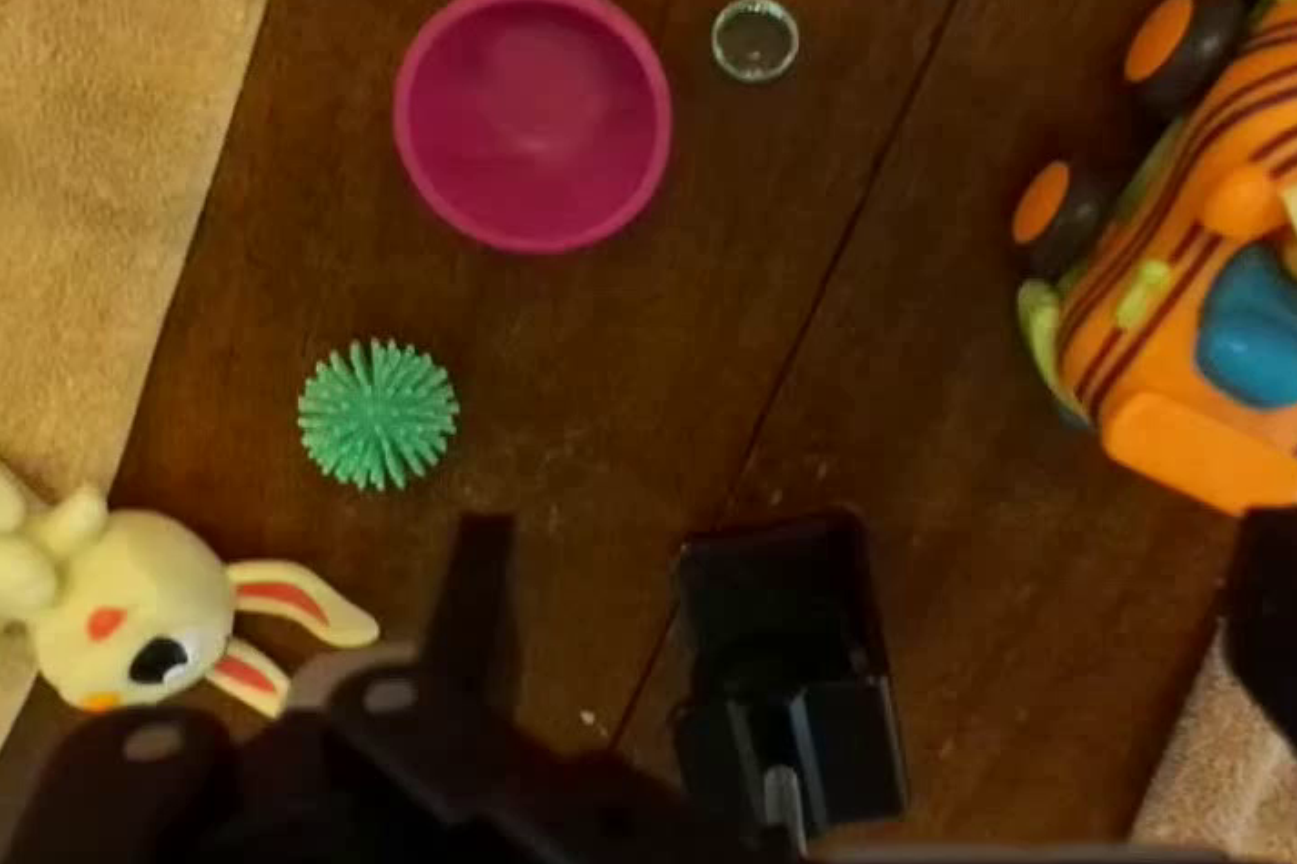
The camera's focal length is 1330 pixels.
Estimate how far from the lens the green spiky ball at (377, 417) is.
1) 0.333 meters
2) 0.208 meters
1) 0.333 meters
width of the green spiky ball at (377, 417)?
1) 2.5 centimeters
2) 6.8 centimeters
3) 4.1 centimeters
3) 4.1 centimeters
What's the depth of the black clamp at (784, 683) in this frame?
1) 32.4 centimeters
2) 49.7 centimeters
1) 32.4 centimeters
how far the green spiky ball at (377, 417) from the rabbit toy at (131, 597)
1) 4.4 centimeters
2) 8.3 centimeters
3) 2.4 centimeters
2) 8.3 centimeters
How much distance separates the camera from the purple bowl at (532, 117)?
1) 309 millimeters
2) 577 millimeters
1) 309 millimeters
